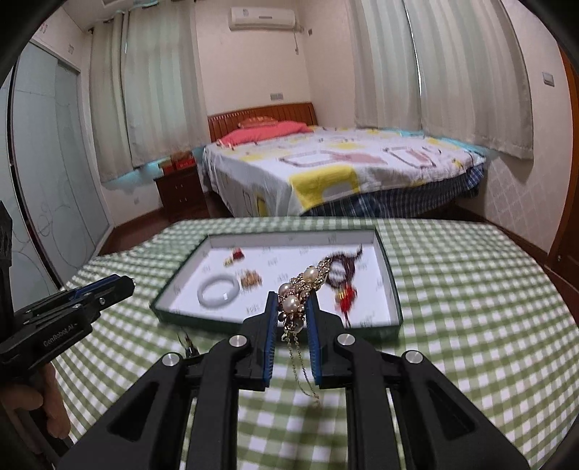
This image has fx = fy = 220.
what is distance between the spot at pixel (281, 376) and the bed seen at (343, 162)
(in m) No need to be exact. Leave out the unit.
Answer: 0.64
The bed seen at (343, 162) is less than 0.4 metres from camera, true? Answer yes or no.
Answer: No
Which is more close to camera, the spot at pixel (281, 376) or the spot at pixel (194, 310)?
Answer: spot at pixel (281, 376)
What's the distance from my viewpoint to the spot at pixel (206, 188)? (in m) No need to be exact. Leave out the unit.
Answer: 2.40
how far between the spot at pixel (194, 310) and the spot at pixel (298, 253)
(in m) No need to be exact. Leave out the unit.
Answer: 0.20
From where the camera sits, does the spot at pixel (298, 253) lie nearer than the spot at pixel (298, 208)? Answer yes or no.
Answer: Yes
